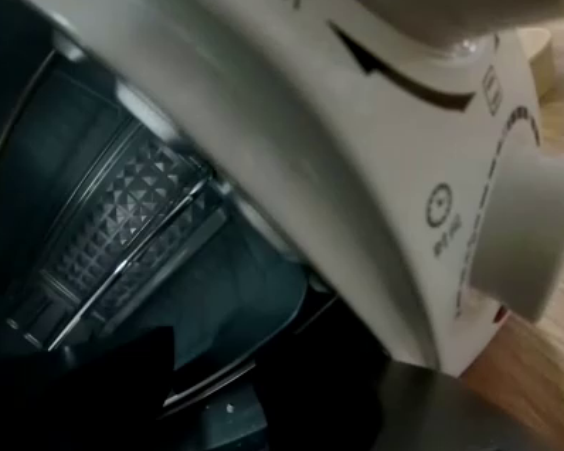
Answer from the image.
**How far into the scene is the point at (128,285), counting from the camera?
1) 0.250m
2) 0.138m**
1)

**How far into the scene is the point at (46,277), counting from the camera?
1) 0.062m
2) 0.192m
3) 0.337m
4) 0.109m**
2)

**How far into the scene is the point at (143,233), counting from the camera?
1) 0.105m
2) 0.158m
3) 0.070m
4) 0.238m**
4)

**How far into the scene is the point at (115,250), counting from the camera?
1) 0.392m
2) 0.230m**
2)

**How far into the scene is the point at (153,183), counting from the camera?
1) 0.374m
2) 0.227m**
2)

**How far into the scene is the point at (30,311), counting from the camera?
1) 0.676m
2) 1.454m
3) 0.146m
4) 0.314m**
3)

